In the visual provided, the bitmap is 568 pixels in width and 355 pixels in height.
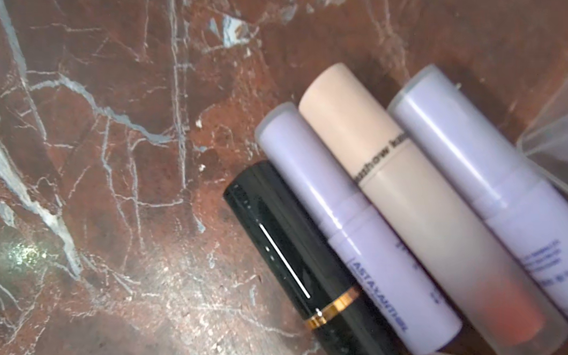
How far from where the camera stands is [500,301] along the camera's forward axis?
9.6cm

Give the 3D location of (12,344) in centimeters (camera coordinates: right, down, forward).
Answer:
(-13.7, 7.8, 16.4)

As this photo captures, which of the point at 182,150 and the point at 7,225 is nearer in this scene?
the point at 182,150

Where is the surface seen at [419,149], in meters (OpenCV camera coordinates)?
(0.037, -0.006, 0.105)

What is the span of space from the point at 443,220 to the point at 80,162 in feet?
0.480

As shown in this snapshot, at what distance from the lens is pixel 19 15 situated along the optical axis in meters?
0.172

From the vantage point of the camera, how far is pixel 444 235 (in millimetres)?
101

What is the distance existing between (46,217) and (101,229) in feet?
0.107

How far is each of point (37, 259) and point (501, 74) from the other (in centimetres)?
19.6

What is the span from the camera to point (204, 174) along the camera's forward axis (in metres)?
0.140

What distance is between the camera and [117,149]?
152 millimetres

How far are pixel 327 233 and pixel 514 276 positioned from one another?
0.050m

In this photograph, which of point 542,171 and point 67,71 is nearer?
point 542,171

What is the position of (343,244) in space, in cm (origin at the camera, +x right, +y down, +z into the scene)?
(1.7, 1.9, 10.9)

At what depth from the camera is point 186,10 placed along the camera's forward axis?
0.481 ft

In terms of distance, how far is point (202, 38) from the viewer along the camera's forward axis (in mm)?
144

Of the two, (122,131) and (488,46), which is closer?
(488,46)

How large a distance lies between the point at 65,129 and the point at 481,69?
6.37 inches

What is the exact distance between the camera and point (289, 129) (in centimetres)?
11.6

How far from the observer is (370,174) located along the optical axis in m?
0.107

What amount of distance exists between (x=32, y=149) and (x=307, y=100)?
0.445ft

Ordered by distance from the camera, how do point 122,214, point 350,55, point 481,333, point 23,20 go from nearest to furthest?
1. point 481,333
2. point 350,55
3. point 122,214
4. point 23,20

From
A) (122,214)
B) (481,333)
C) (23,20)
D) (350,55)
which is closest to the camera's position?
(481,333)
